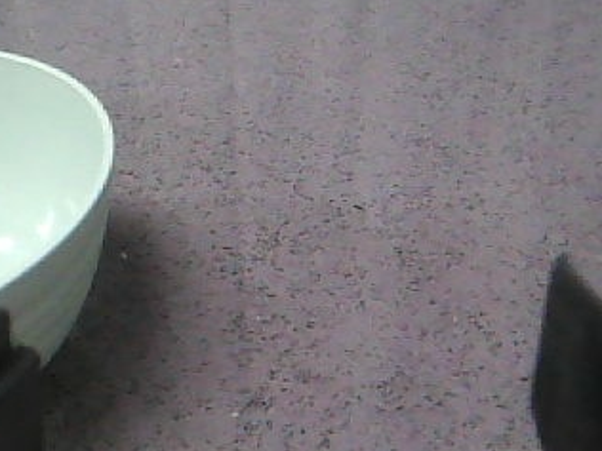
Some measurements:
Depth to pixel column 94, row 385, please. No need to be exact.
About 15 inches.
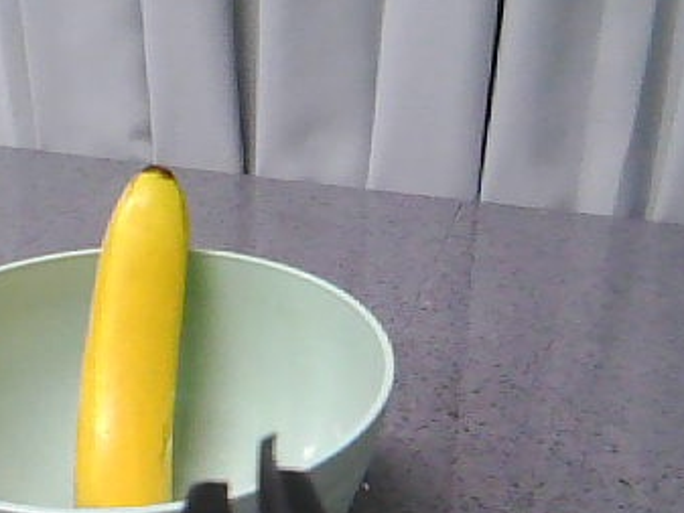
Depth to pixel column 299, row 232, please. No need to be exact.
About 29 inches.
